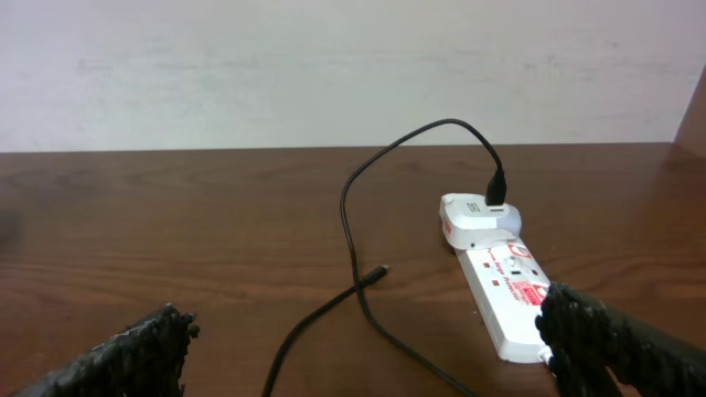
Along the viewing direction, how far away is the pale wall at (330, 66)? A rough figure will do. Approximately 55cm
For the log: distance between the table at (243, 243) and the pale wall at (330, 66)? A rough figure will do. Approximately 31cm
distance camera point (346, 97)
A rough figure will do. Approximately 57cm
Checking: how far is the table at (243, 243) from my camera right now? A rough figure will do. Approximately 39cm
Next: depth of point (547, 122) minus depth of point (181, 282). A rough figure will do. Approximately 25cm
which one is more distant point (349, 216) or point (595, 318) Point (349, 216)
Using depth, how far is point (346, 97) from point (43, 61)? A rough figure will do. Approximately 47cm
